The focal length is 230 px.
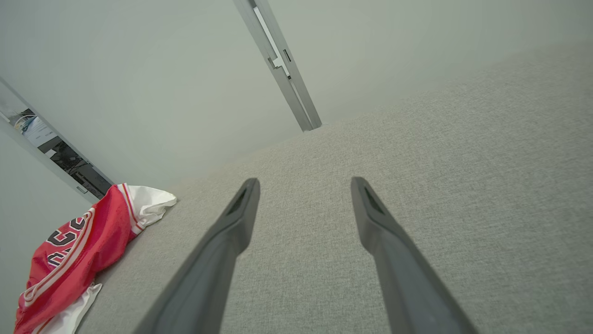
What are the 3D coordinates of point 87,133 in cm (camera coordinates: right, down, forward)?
(-90.1, -14.1, 95.7)

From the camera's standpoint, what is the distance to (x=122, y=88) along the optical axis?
815 millimetres

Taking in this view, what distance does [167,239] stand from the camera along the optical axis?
39.1 centimetres

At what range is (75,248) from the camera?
0.401 meters

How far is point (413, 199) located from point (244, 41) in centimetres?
66.3

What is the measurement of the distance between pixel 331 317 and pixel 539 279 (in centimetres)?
14.8

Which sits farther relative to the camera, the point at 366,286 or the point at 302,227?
the point at 302,227

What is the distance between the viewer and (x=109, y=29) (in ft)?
2.296

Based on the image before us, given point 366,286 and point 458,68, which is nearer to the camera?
point 366,286

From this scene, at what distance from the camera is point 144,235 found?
1.465 ft

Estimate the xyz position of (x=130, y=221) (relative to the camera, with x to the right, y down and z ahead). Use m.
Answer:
(-0.330, 0.110, 0.447)

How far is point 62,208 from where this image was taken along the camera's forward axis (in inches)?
30.93

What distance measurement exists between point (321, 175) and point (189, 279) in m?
0.274

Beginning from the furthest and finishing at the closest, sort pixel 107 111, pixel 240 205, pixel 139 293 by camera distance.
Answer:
pixel 107 111
pixel 139 293
pixel 240 205

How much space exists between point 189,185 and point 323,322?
18.28 inches

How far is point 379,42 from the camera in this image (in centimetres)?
63.5

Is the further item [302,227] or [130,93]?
[130,93]

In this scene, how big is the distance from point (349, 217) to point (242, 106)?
2.173ft

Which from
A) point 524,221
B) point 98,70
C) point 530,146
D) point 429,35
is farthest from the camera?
point 98,70

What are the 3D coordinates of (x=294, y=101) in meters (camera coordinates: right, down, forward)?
(-0.004, -0.216, 0.771)

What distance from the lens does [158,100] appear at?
82.6 centimetres

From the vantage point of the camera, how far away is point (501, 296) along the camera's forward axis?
0.147 metres

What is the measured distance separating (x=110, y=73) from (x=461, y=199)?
3.480ft
